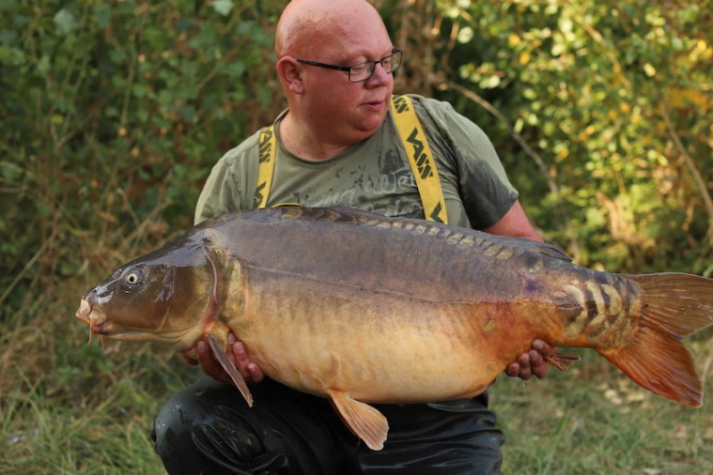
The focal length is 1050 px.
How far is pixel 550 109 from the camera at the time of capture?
5.69 metres

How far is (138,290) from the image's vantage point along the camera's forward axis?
2487mm

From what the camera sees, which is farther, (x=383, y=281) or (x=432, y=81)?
(x=432, y=81)

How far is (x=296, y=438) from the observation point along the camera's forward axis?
8.94 ft

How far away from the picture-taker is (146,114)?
4626mm

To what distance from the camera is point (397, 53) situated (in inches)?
110

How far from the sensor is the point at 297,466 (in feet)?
8.95

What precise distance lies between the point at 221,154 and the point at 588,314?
2.99 metres

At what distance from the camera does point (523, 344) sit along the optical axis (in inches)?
96.3

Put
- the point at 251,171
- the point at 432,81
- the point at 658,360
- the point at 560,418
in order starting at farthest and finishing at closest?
the point at 432,81 → the point at 560,418 → the point at 251,171 → the point at 658,360

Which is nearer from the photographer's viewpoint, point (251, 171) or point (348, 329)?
point (348, 329)

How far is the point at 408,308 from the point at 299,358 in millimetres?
279

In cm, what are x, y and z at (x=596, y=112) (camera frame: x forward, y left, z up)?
(543, -125, 65)

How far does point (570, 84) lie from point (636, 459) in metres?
2.23

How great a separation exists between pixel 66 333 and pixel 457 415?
2252mm

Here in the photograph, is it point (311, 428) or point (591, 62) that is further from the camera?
point (591, 62)

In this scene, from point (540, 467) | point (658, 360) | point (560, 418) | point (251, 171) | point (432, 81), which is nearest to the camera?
point (658, 360)

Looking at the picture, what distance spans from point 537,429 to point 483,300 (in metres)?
2.20

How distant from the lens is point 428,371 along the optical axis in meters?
2.43

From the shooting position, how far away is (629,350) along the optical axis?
7.98 ft

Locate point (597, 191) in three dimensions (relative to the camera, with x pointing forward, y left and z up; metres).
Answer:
(5.83, -1.35, 0.26)

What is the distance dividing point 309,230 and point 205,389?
55cm

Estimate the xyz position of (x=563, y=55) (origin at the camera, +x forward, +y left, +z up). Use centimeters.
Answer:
(546, -108, 95)
